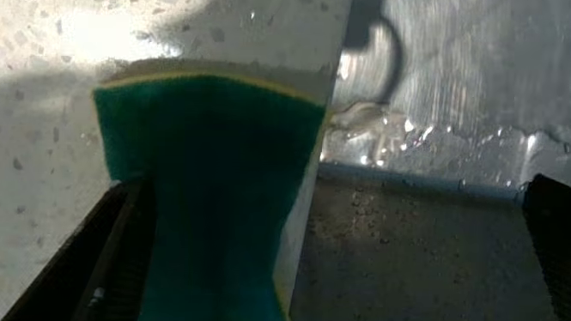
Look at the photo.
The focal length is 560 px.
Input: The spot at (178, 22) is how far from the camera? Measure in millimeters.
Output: 157 mm.
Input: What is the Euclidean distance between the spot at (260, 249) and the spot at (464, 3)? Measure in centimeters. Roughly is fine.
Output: 25 cm.
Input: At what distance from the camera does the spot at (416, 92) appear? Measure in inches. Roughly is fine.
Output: 14 in.
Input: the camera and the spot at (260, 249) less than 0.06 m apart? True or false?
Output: False.
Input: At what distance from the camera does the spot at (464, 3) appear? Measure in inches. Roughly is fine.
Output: 14 in.
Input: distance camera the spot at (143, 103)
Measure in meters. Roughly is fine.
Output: 0.15 m.
